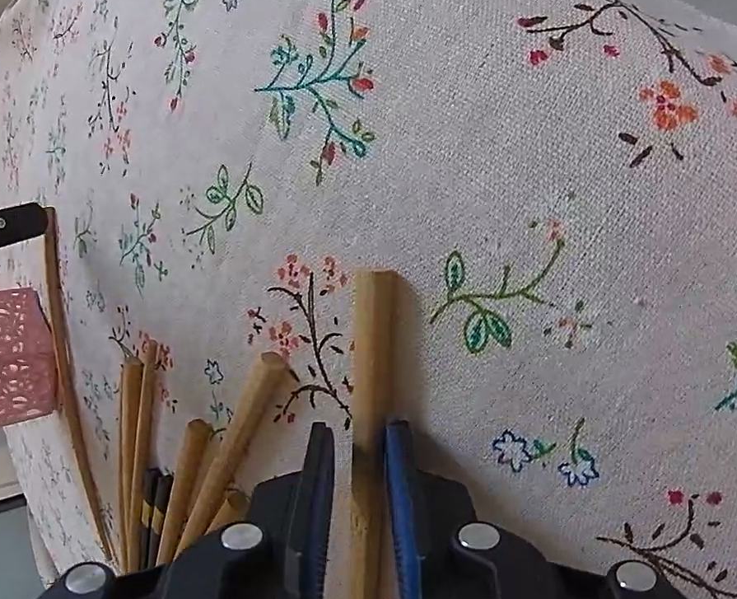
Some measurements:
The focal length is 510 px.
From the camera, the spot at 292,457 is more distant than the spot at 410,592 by 3 inches.
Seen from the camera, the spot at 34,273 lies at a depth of 12 inches.
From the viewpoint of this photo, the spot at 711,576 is 3 inches away.
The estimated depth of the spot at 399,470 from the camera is 4 inches.
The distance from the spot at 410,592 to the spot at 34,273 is 14 inches.
